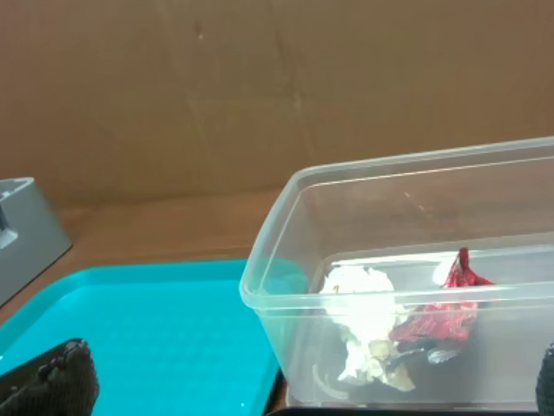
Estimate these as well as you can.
### Please tell me the depth of the spot at (x=262, y=338) as seen from the camera.
390 millimeters.

### Find the depth of the spot at (x=230, y=270).
481 millimeters.

### For the spot at (x=120, y=122) and the spot at (x=136, y=258), how much farther from the camera is the first?
103 millimeters.

### Is it more than 700 millimeters from the camera to the spot at (x=154, y=252)? True or false?
False.

### In terms of distance to the camera, which is greater: the spot at (x=376, y=53) or the spot at (x=172, y=142)?
The spot at (x=172, y=142).

### Estimate how far the spot at (x=376, y=53) lies from the spot at (x=230, y=270) in the physical scene.
306 millimeters.

### Tell me the distance between the spot at (x=262, y=338) and the spot at (x=172, y=142).
384 millimeters.

